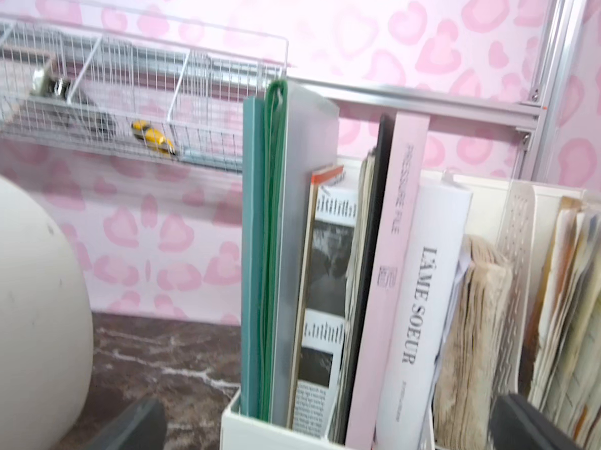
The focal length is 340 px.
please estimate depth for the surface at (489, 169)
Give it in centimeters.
About 53.1 cm
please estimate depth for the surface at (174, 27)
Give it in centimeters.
About 51.9 cm
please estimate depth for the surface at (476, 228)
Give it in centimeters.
About 42.5 cm
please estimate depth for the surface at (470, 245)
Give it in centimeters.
About 37.8 cm
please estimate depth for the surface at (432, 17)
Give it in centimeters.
About 49.9 cm
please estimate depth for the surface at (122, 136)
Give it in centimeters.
About 46.1 cm
